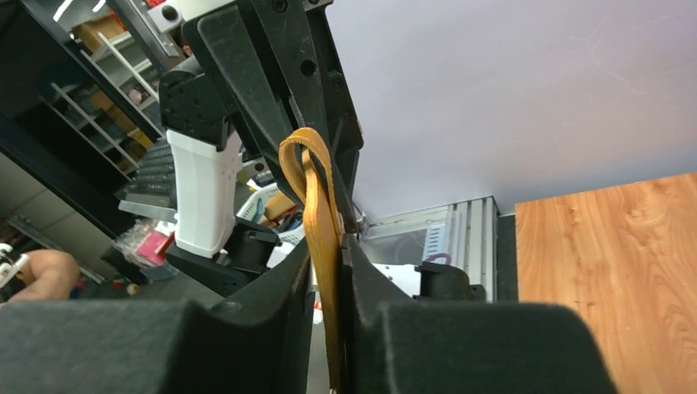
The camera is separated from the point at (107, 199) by 378.4 cm.
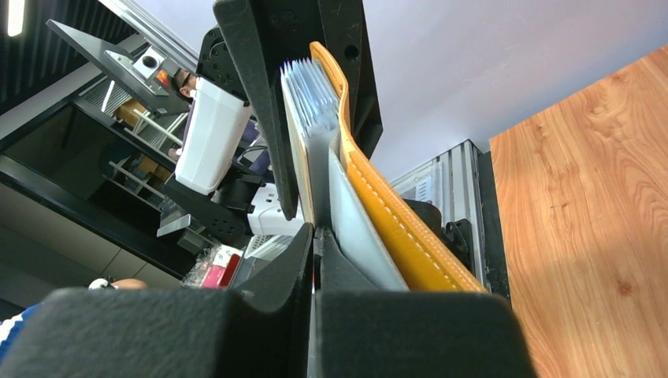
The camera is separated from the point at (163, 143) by 420.7 cm.
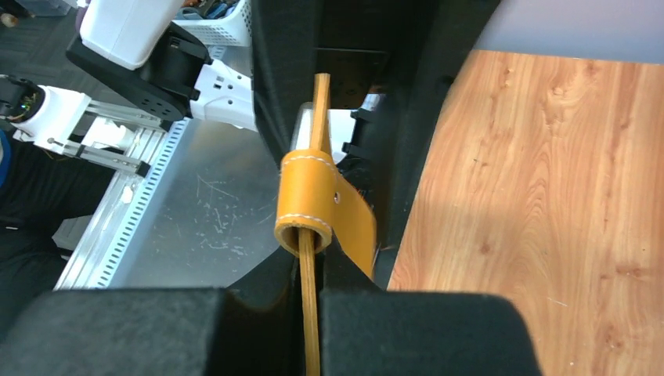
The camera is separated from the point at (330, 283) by 8.2 cm.
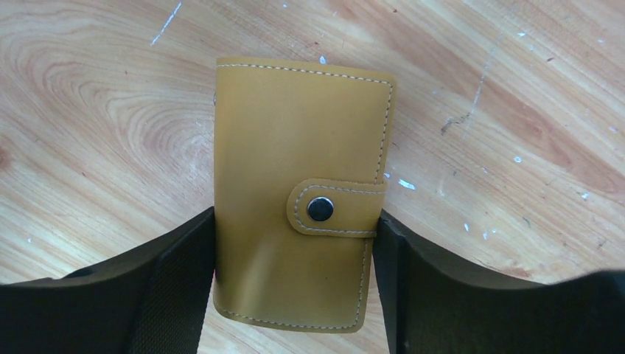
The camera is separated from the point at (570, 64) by 14.2 cm.
